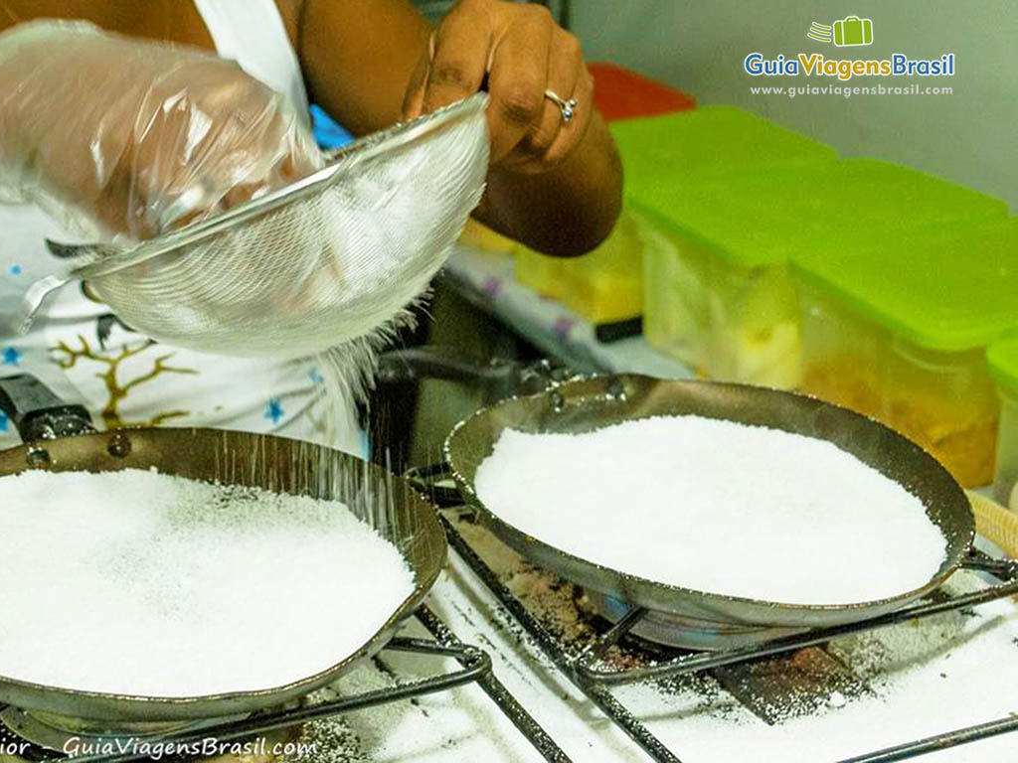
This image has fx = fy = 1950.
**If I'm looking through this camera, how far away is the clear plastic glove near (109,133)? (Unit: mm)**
823 millimeters

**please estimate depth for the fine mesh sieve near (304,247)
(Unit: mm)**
783 millimeters

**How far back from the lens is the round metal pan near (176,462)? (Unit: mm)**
943 millimeters

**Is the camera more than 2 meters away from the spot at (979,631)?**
no

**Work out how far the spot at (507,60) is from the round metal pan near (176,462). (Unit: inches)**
9.9 inches

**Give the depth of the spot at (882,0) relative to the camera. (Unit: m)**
1.292 meters

